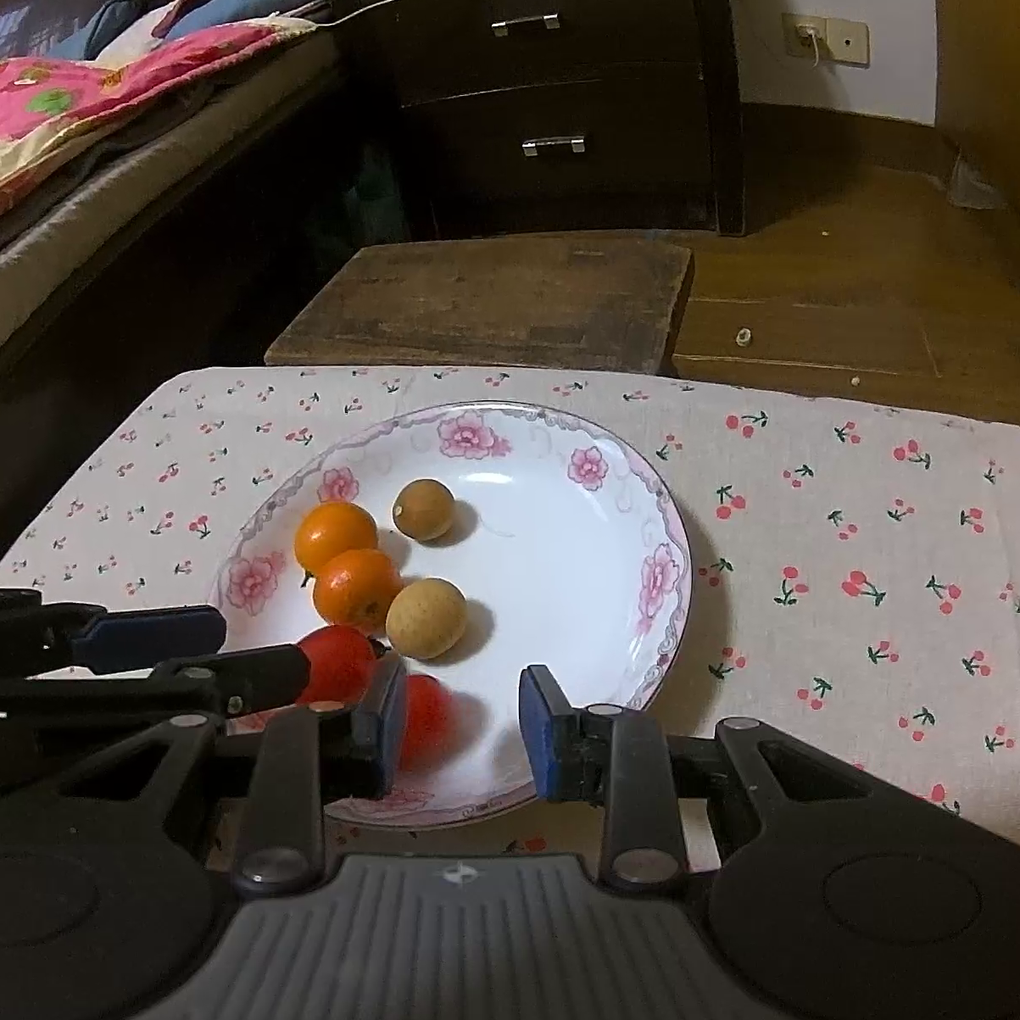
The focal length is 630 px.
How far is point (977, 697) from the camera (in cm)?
16.2
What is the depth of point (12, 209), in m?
0.389
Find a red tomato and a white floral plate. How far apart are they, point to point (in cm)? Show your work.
Red tomato: pixel (426, 698), depth ≈ 20.6 cm
White floral plate: pixel (563, 549), depth ≈ 24.8 cm
Offset across the image ≈ 7.1 cm
Depth offset = 24.8 - 20.6 = 4.2 cm
Distance = √(offset across the image² + depth offset²) = √(7.1² + 4.2²) = 8.2 cm
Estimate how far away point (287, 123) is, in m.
0.673
